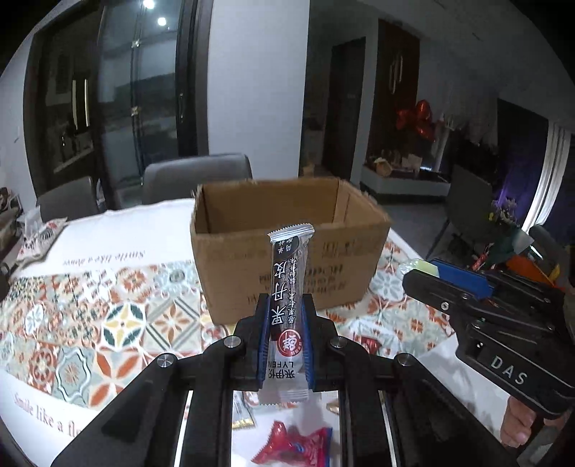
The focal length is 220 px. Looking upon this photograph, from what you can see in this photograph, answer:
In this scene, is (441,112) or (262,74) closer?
(262,74)

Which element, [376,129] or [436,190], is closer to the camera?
[376,129]

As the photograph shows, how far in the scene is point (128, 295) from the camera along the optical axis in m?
0.308

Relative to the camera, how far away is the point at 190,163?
629 millimetres

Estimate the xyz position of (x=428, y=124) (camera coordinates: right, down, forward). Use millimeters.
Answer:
(1841, -1537, 2079)

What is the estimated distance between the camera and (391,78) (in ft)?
5.621

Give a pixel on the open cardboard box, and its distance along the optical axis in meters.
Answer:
[230, 259], 0.217 meters

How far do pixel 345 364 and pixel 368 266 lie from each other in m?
0.231

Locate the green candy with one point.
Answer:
[419,267]

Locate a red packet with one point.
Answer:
(298, 447)

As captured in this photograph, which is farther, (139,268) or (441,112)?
(441,112)

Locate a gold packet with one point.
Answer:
(244,419)

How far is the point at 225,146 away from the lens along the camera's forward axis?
1233mm

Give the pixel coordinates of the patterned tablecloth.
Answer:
(90, 309)

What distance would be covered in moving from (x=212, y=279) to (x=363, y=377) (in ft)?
0.646

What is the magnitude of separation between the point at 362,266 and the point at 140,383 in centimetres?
27.0

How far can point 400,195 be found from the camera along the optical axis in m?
2.392

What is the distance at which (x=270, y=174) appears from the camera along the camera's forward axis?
56.33 inches

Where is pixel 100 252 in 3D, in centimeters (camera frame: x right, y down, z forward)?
(-44.3, 1.8, 39.4)

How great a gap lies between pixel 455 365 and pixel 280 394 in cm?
31.7

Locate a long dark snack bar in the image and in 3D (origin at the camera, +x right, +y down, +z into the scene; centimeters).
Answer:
[288, 287], at (0.2, 2.4, 12.2)

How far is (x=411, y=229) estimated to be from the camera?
200.4 cm

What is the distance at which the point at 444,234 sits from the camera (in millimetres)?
1861
